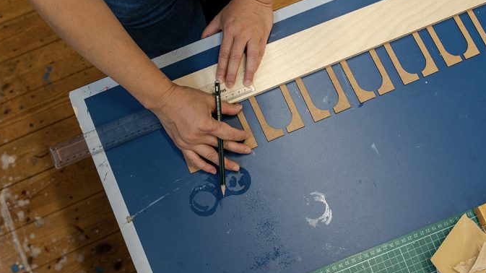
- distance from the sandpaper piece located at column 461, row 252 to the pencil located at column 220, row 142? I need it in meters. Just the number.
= 0.415
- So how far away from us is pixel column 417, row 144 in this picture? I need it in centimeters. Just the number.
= 110.7
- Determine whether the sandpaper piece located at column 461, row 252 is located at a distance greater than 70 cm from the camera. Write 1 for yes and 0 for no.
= 1
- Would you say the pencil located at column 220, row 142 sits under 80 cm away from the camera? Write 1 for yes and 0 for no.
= 0
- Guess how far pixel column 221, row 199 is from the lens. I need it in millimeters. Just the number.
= 1072
